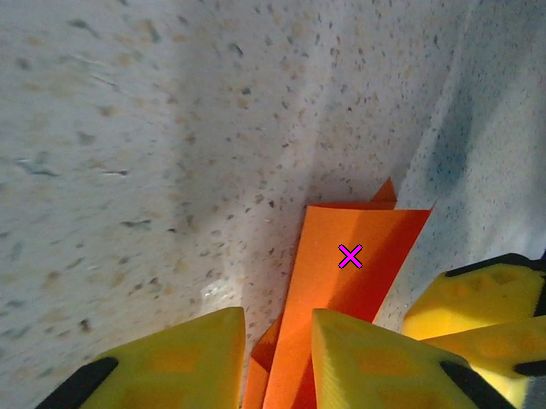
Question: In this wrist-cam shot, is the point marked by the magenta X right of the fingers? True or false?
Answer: true

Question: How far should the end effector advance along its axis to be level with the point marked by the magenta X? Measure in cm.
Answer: Around 4.5 centimeters forward.

